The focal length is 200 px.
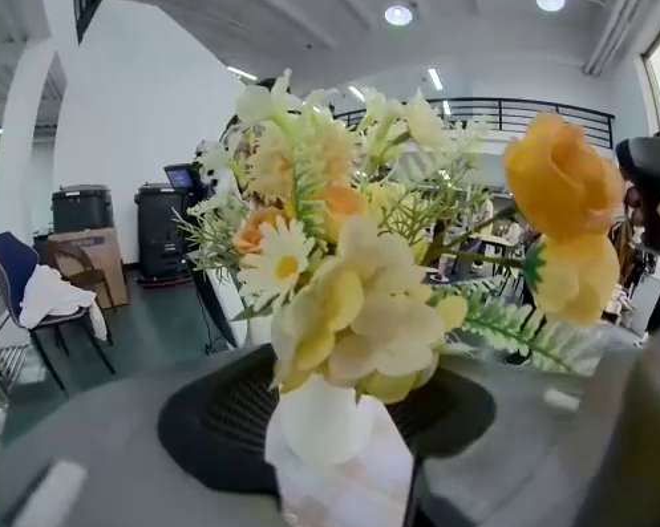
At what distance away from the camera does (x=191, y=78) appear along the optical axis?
170.8cm

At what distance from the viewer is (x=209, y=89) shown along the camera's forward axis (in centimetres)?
194.9

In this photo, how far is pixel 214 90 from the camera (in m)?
2.02

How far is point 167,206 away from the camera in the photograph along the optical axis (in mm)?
1560

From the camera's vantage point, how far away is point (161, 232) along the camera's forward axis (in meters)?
1.58

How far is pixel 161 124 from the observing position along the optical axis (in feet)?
5.51

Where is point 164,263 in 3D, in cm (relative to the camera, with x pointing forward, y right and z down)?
(166.0, -165.0, 2.8)

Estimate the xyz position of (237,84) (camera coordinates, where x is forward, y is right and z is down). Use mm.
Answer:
(2220, -1433, -2734)

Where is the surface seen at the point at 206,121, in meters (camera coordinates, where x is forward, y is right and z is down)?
(2.116, -1.723, -1.950)

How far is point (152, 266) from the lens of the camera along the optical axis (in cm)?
157.0

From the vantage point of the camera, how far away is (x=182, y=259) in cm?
181.8

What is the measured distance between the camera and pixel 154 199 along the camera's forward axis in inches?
57.20
